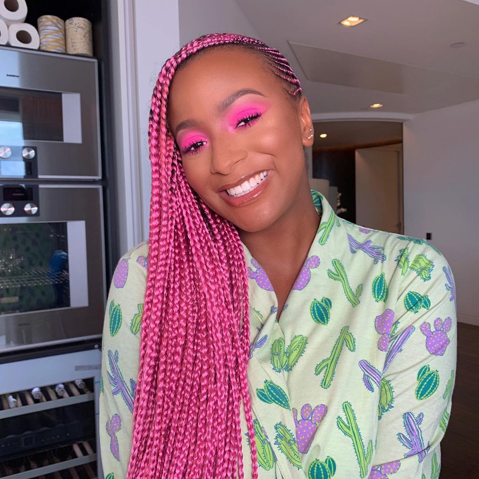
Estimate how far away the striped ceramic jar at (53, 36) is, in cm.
149.9
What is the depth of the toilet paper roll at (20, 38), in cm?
143.8
